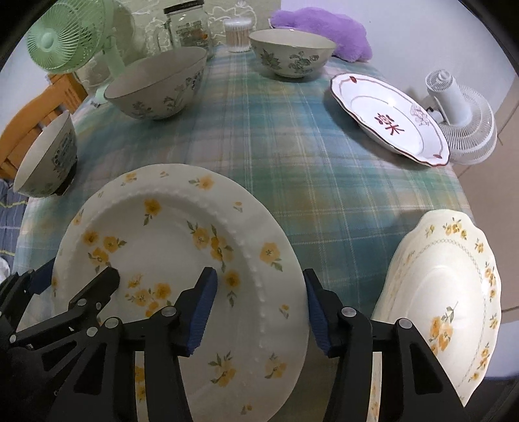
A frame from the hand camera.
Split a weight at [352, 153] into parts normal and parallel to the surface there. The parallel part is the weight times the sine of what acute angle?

approx. 0°

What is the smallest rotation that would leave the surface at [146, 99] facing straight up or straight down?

approx. 75°

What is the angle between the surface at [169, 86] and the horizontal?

approx. 76°

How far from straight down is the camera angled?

approx. 26°

